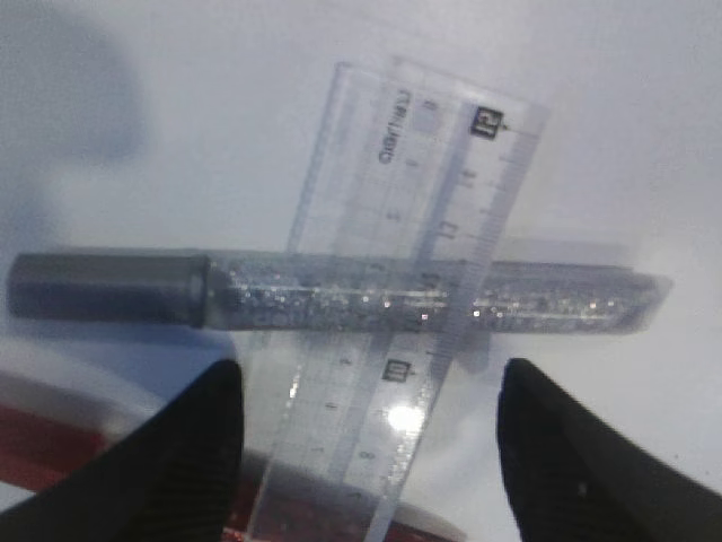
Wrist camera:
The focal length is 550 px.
1. What distance separates the spot at pixel (x=369, y=322) from the camera?
11.2 centimeters
2. Point to a ruler, then give the depth in centimetres.
(x=412, y=283), 11.1 centimeters
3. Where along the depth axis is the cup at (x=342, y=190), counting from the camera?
cup not found
4. Is the spot at pixel (x=601, y=457) nearer the camera than the spot at pixel (x=666, y=449), or is it the reverse?
the spot at pixel (x=601, y=457)
